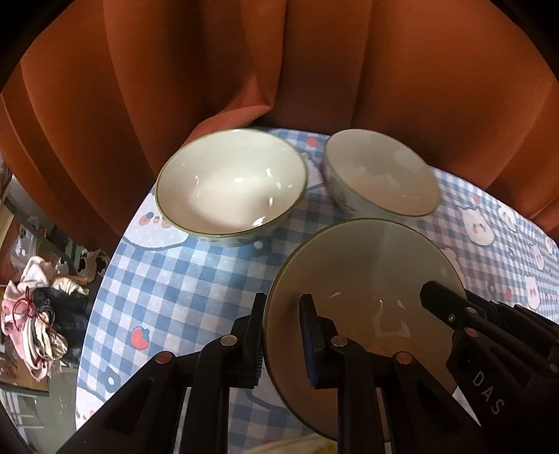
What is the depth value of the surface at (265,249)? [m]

0.21 metres

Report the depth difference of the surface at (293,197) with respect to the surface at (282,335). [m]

0.06 metres

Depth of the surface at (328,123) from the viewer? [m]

0.29 metres

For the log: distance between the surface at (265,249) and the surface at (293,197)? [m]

0.07 metres

